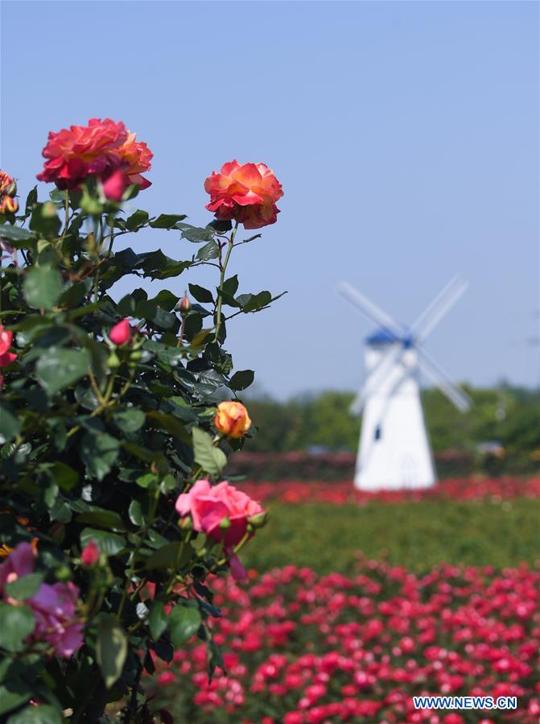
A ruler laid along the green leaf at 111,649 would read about 0.07 metres.
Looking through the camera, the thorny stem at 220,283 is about 1.85 metres away.
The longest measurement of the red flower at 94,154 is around 0.12 metres.
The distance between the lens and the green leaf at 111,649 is 1.41 metres.
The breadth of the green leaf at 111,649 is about 0.03 metres.
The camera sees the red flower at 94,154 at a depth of 1.63 metres.
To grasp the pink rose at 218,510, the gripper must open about 0.08 metres.
